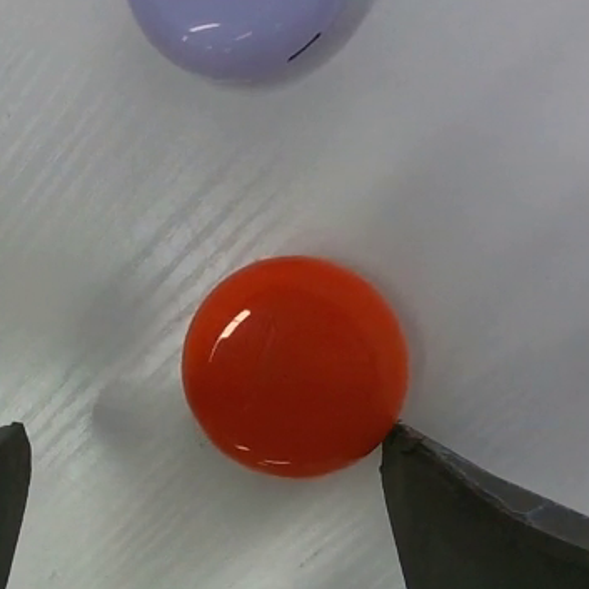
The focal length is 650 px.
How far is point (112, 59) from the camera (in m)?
0.156
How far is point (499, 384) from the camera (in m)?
0.145
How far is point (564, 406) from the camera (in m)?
0.142
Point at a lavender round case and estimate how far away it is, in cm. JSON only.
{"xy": [236, 20], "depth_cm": 13.0}
